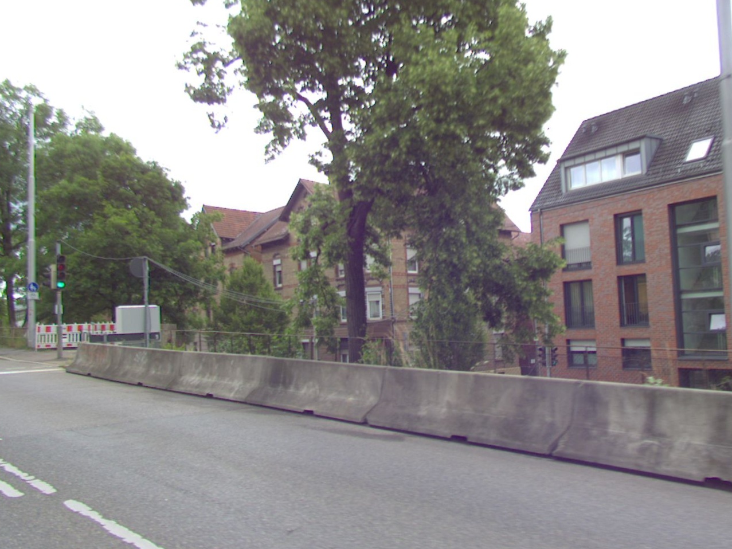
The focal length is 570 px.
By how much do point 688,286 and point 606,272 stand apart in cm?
348

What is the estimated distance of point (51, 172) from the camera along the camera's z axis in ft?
102

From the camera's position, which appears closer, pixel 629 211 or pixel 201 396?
pixel 201 396

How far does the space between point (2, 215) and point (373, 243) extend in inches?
1239

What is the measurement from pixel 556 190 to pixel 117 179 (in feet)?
71.0

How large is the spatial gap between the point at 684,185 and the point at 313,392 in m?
20.2

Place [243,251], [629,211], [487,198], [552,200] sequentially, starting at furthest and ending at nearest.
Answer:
[243,251], [552,200], [629,211], [487,198]

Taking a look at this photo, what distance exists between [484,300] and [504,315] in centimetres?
71

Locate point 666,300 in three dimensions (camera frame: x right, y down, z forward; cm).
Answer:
(1267, 103, 2297)

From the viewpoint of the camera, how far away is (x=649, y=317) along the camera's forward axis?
77.6 feet

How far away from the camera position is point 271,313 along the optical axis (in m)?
26.6

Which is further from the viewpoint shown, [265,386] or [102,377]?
[102,377]

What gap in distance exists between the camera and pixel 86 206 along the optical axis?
28.4 meters

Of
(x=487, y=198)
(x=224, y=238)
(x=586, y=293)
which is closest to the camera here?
(x=487, y=198)

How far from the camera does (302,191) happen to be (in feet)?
145

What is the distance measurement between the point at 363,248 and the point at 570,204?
53.5ft

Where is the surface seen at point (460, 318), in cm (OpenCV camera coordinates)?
(211, 96, 1257)

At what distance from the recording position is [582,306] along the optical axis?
1045 inches

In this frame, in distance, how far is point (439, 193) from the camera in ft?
36.8

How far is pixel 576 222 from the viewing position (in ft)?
87.2

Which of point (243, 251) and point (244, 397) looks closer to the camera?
point (244, 397)

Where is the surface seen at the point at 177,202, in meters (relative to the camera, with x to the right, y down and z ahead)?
(-9.84, -3.71, 31.58)

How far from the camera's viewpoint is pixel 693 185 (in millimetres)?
22319
